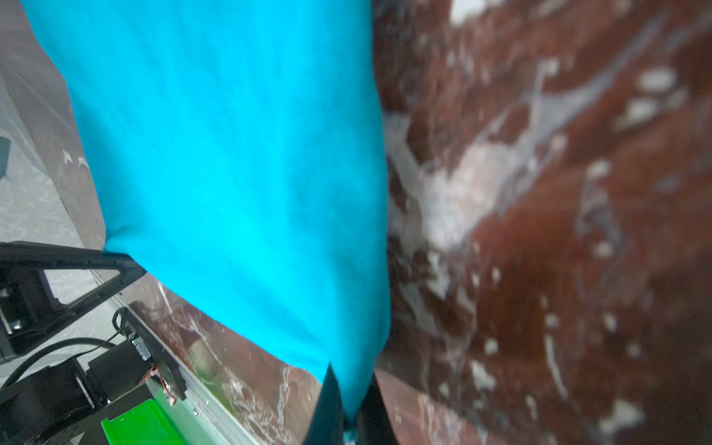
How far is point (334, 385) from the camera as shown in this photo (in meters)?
0.08

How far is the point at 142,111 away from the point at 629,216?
0.459 feet

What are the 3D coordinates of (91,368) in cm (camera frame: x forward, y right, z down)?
(34.0, -34.8, 18.4)

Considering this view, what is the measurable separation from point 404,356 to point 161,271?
0.17 meters

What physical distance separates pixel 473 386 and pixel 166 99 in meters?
0.13

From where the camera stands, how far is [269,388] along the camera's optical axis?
174 mm

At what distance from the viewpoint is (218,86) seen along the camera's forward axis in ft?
0.21

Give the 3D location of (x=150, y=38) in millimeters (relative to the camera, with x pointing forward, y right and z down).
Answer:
(73, -57, -51)

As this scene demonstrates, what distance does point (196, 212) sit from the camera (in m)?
0.10

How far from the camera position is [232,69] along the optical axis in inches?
2.41

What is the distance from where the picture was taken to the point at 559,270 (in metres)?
0.05

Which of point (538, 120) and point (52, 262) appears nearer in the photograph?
point (538, 120)

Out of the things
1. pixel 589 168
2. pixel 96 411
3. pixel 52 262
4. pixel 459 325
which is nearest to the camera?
pixel 589 168

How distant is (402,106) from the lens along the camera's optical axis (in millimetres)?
60

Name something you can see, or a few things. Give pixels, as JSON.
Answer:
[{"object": "teal t-shirt", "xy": [230, 154]}]

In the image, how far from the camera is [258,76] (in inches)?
2.35

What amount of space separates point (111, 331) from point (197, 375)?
0.51 meters

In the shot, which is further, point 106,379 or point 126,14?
point 106,379
